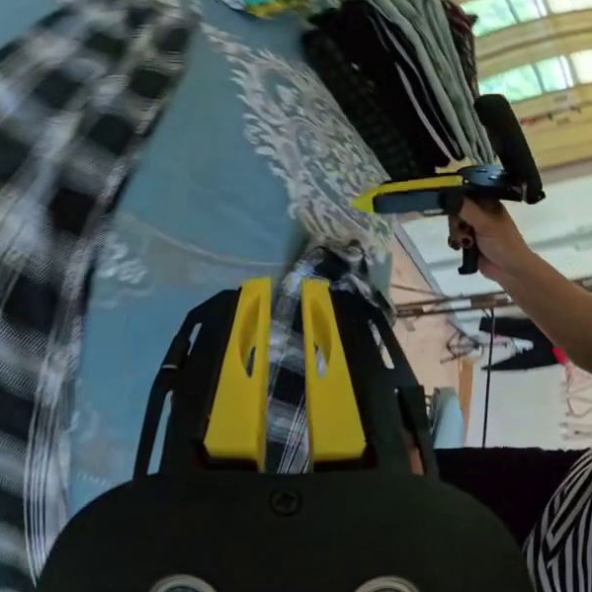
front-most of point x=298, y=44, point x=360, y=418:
point x=360, y=418
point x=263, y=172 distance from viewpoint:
282 millimetres
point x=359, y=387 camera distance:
77 millimetres
